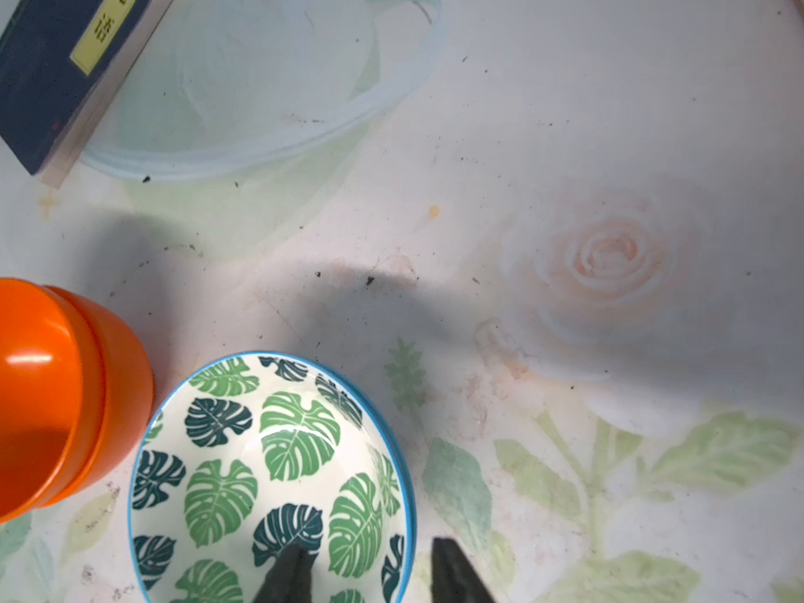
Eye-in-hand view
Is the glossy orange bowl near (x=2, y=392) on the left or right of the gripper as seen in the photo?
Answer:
left
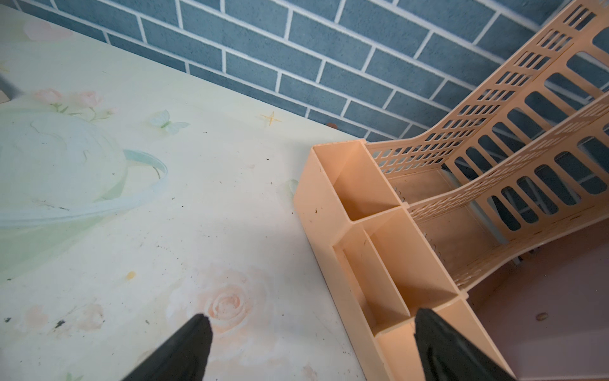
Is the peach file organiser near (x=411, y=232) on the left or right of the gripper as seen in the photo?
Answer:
right
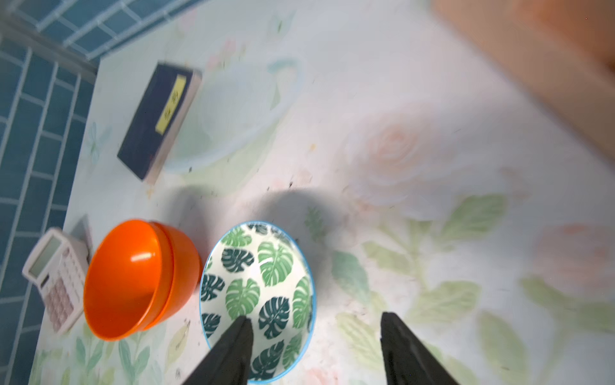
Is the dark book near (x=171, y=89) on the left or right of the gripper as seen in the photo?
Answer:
left
